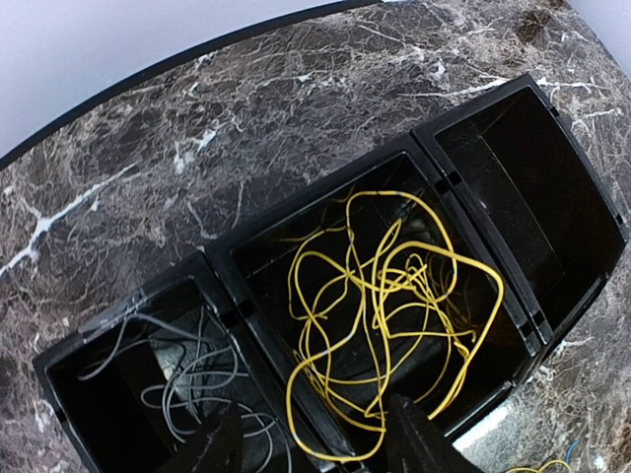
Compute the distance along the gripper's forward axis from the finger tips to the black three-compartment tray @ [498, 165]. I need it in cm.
about 19.5 centimeters
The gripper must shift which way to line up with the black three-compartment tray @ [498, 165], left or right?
right
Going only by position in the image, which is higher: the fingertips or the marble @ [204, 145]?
the marble @ [204, 145]
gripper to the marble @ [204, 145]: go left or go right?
left
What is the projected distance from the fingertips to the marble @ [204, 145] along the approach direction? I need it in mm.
about 190 millimeters
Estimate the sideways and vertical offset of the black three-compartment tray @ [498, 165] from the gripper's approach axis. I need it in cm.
right by 15.9 centimeters / up by 4.1 centimeters
